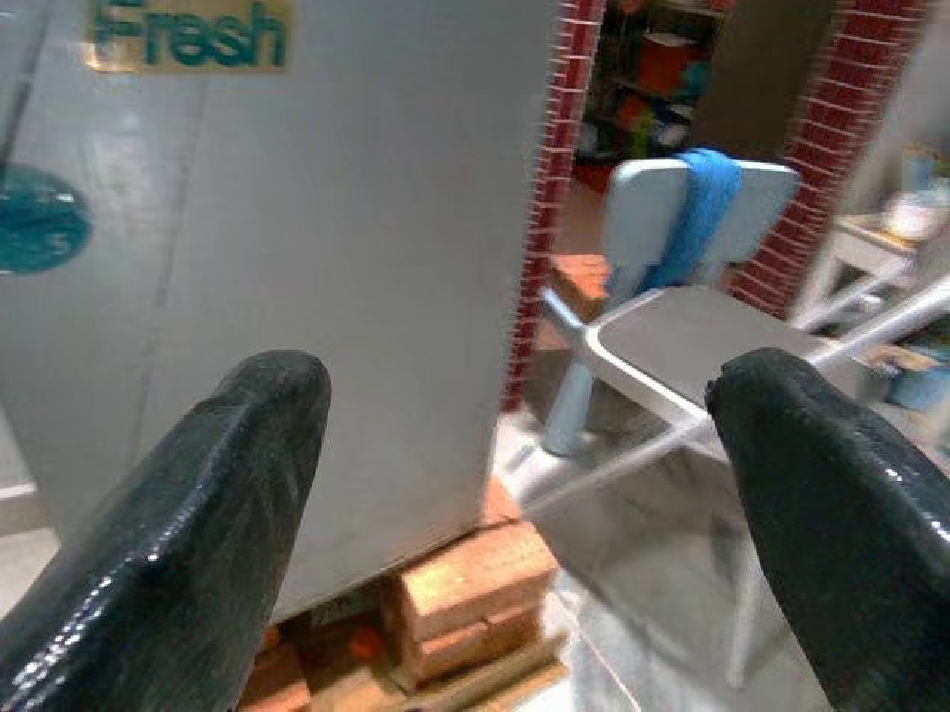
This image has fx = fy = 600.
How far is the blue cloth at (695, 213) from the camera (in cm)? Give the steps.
Actual span ≈ 23.1 cm
Opposite edges: (674, 285), (714, 151)
Apparent span = √((714 - 674)² + (285 - 151)²) = 140 px
Depth = focal length × actual span / apparent span = 600 × 23.1 / 140 = 99.0 cm
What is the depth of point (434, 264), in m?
0.55
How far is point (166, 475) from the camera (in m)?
0.06
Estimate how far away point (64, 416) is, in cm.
42.9
